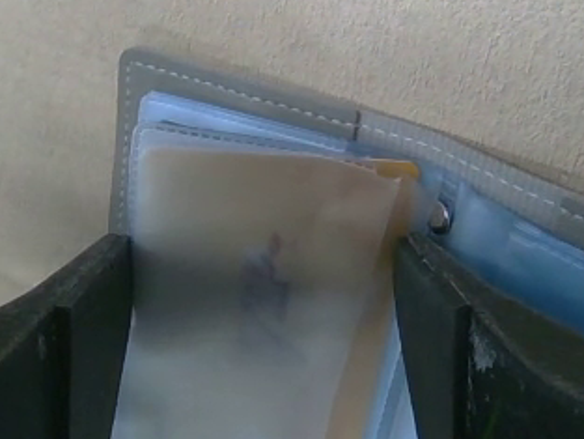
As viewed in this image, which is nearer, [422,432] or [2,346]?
[2,346]

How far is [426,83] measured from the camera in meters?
0.140

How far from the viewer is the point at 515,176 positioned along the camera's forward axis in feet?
0.448

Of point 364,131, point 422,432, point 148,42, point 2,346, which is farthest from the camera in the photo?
point 148,42

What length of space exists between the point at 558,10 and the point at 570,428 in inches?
3.23

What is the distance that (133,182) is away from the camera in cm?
13.8

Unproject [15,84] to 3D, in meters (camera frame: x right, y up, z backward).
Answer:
(-0.077, 0.037, -0.199)

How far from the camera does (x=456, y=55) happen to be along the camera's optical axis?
135mm

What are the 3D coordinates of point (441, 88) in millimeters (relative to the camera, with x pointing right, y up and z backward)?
(28, 25, -139)

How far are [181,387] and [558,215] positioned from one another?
0.084m

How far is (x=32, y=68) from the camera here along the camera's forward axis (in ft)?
0.633

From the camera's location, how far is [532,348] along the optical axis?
0.292 ft

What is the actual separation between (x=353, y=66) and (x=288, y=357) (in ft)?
0.203

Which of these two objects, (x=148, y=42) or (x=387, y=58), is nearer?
(x=387, y=58)

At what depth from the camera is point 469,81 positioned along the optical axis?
0.445ft

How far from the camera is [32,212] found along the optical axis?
0.215 meters

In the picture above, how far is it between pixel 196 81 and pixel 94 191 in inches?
1.99

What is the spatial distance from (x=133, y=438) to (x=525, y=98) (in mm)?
110

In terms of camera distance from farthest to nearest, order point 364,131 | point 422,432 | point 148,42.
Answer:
point 148,42 → point 364,131 → point 422,432

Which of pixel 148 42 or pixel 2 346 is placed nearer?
pixel 2 346

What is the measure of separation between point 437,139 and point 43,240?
0.128 m

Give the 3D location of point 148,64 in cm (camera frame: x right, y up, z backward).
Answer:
(-3.4, 3.7, -17.3)

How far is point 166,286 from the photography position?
0.147 meters
